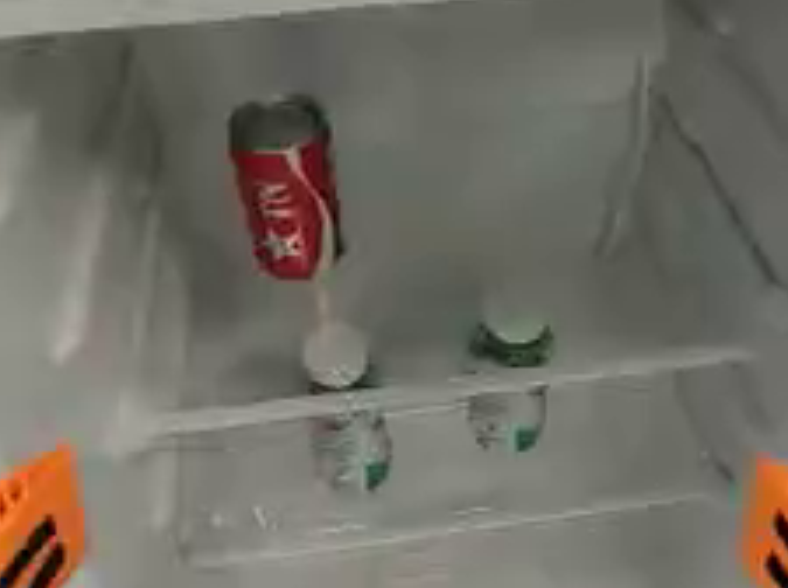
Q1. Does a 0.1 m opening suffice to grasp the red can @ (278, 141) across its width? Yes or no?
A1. Yes.

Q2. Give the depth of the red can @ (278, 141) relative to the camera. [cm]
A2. About 46.4 cm.

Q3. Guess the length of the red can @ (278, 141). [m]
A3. About 0.106 m.

